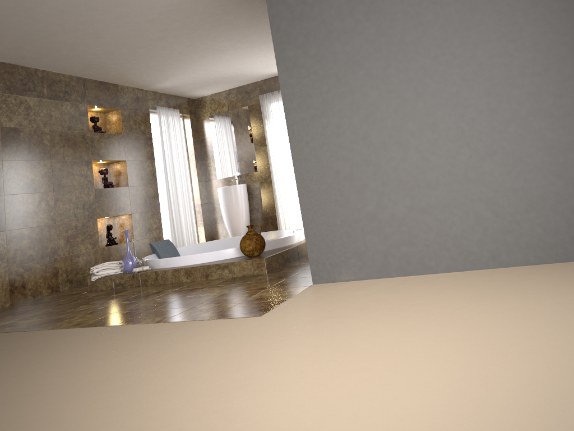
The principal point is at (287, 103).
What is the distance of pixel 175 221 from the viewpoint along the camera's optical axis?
7120mm

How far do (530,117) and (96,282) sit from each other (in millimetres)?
4148

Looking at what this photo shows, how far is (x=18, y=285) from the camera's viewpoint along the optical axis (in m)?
4.84

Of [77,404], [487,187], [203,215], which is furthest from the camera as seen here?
[203,215]

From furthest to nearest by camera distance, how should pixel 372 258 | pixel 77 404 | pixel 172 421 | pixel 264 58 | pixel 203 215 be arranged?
1. pixel 203 215
2. pixel 264 58
3. pixel 372 258
4. pixel 77 404
5. pixel 172 421

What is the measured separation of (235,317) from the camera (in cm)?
259

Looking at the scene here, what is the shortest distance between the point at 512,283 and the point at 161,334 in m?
1.77

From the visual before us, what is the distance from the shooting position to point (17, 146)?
5.17 m

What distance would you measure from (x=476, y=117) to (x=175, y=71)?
4632mm

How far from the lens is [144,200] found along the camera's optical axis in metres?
6.72

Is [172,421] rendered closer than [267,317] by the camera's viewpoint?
Yes

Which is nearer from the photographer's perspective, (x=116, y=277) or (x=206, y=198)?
(x=116, y=277)

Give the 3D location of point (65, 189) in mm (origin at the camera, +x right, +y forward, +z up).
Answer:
(-2554, 5595, -992)

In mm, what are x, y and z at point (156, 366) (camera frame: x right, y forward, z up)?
(-530, 1961, -1060)

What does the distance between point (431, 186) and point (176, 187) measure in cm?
516

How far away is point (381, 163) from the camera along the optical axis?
10.0ft

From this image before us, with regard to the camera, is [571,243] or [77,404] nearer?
[77,404]

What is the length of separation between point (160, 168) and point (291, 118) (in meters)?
5.35

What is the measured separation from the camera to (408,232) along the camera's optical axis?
2.94 m

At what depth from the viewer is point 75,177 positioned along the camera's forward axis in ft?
18.9

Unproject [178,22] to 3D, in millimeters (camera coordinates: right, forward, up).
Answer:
(-1111, 4961, 836)

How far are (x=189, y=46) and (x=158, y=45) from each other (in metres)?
0.39

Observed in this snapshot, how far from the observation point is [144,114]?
281 inches
